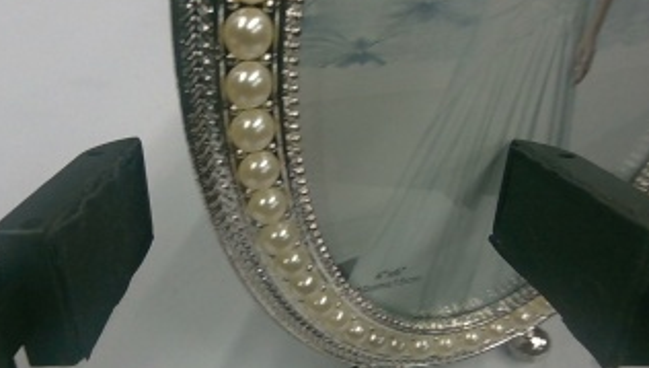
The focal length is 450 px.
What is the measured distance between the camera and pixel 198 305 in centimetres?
14.5

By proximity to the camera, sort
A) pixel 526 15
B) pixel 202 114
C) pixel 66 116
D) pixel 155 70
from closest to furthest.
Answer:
pixel 202 114 → pixel 526 15 → pixel 66 116 → pixel 155 70

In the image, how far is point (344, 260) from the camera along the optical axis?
88 millimetres

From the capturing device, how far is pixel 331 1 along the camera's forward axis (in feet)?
0.231

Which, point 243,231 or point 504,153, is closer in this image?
point 243,231

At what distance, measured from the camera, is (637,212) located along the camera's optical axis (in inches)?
2.88

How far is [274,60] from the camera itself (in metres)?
0.068

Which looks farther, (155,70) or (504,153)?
(155,70)

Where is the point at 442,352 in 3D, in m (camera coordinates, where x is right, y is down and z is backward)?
(0.028, 0.040, -0.108)

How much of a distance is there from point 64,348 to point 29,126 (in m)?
0.147

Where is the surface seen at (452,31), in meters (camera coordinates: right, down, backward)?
(0.023, -0.028, -0.083)

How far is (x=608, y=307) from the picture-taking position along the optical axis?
7.6cm

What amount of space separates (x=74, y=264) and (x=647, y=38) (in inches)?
4.87

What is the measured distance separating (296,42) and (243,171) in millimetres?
22

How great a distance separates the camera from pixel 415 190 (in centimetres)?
9.2

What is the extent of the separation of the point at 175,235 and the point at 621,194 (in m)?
0.133

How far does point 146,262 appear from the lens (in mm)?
151

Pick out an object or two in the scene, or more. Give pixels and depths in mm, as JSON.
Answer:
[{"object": "pale dress", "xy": [477, 91], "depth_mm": 90}]
